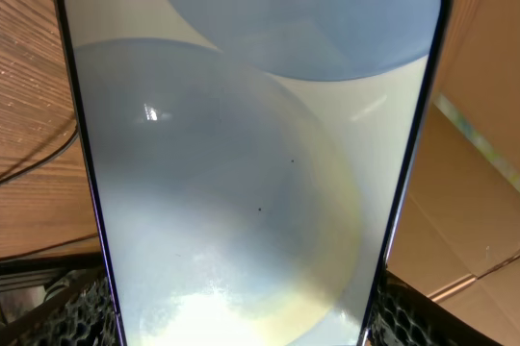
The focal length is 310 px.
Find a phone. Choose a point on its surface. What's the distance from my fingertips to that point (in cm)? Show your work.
Where the fingertips would meet: at (245, 284), depth ~ 9.5 cm
Phone: at (250, 99), depth ~ 6.8 cm
Forward = object depth - fingertip depth = 6.8 - 9.5 = -2.7 cm
Right of the fingertips ~ 0.1 cm
Down from the fingertips ~ -5.0 cm
Total distance = sqrt(forward**2 + right**2 + down**2) = sqrt((-2.7)**2 + 0.1**2 + (-5.0)**2) = 5.7 cm
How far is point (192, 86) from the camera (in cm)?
6.7
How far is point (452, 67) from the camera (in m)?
0.70
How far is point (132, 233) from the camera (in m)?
0.08
